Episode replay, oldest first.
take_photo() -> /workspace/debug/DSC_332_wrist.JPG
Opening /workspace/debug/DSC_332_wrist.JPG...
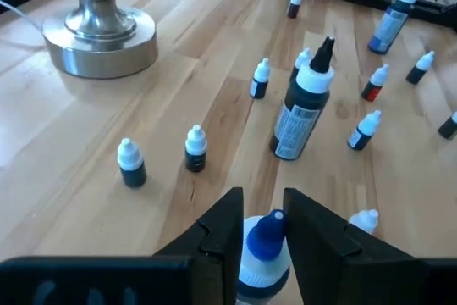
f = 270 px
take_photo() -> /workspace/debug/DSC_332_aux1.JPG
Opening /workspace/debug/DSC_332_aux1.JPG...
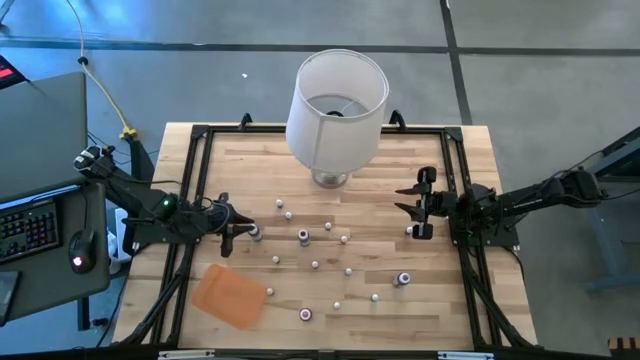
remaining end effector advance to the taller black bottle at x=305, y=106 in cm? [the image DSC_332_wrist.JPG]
13.2 cm
